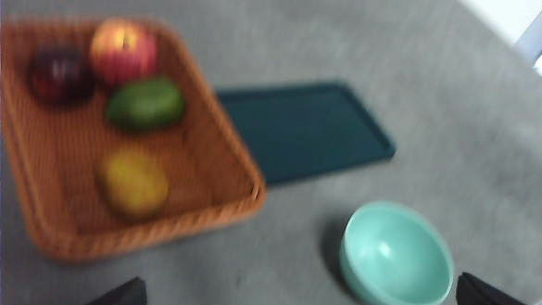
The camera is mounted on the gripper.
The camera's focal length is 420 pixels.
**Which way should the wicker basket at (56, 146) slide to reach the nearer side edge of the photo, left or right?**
left

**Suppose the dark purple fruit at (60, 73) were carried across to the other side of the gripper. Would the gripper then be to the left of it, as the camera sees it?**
yes

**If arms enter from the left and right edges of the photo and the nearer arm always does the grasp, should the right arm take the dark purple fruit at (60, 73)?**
no

